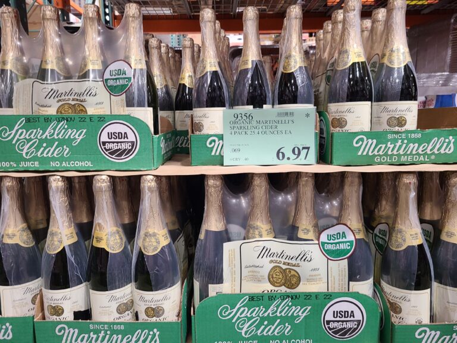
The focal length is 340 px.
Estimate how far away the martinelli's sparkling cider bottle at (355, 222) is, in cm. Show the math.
Endpoints: (346, 171), (362, 294)
Actual span ≈ 23.1 cm
Apparent span = √((362 - 346)² + (294 - 171)²) = 124 px
Depth = focal length × actual span / apparent span = 340 × 23.1 / 124 = 63.3 cm
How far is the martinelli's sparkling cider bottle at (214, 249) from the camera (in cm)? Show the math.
Endpoints: (214, 175), (195, 308)
Actual span ≈ 25.6 cm
Apparent span = √((214 - 195)² + (308 - 175)²) = 134 px
Depth = focal length × actual span / apparent span = 340 × 25.6 / 134 = 65.0 cm
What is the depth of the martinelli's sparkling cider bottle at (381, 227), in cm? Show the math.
Endpoints: (394, 172), (374, 279)
Actual span ≈ 22.0 cm
Apparent span = √((394 - 374)² + (279 - 172)²) = 109 px
Depth = focal length × actual span / apparent span = 340 × 22.0 / 109 = 68.6 cm
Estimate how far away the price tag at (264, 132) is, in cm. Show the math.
Endpoints: (223, 137), (315, 135)
Actual span ≈ 18.3 cm
Apparent span = √((315 - 223)² + (137 - 135)²) = 92 px
Depth = focal length × actual span / apparent span = 340 × 18.3 / 92 = 67.6 cm
